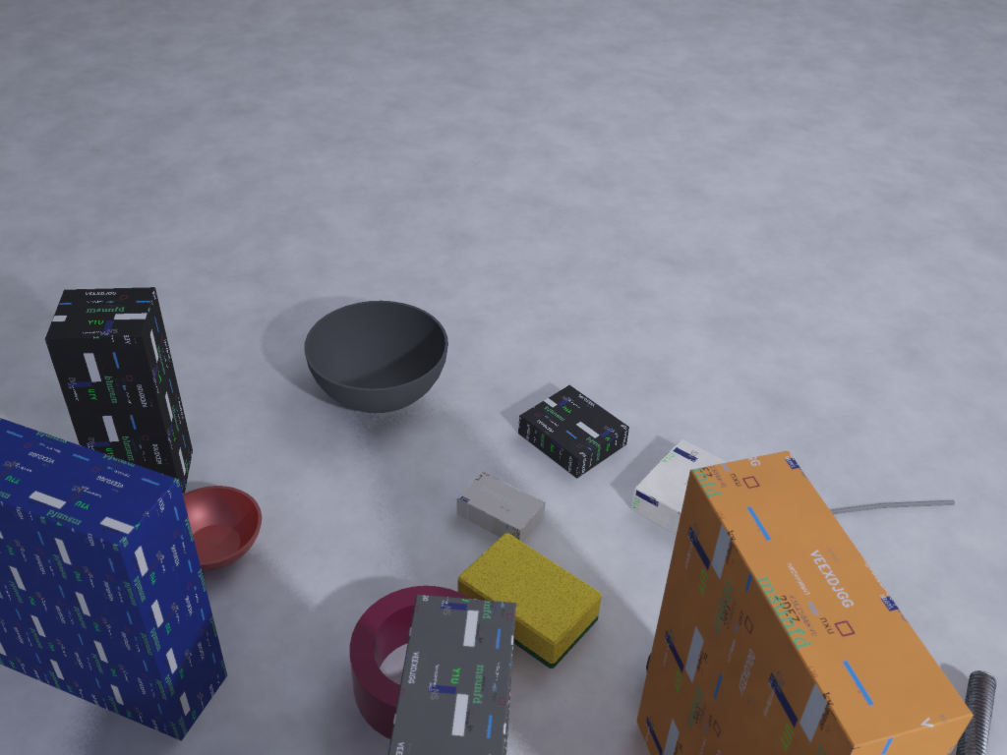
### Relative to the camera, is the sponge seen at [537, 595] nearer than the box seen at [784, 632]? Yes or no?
no

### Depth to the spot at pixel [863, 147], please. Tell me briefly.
The spot at pixel [863, 147] sits 150 centimeters from the camera.

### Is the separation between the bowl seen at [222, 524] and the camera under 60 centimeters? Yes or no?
no

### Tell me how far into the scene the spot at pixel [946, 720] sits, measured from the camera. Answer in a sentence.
The distance from the camera to the spot at pixel [946, 720] comes out to 49 centimeters.

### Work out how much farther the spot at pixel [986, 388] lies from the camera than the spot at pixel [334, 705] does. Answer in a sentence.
Relative to the camera, the spot at pixel [986, 388] is deeper than the spot at pixel [334, 705] by 31 centimeters.

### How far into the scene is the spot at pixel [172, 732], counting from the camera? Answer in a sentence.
The camera sees the spot at pixel [172, 732] at a depth of 77 centimeters.

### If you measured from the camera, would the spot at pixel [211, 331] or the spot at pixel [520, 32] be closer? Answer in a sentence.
In the depth comparison of the spot at pixel [211, 331] and the spot at pixel [520, 32], the closer one is the spot at pixel [211, 331].

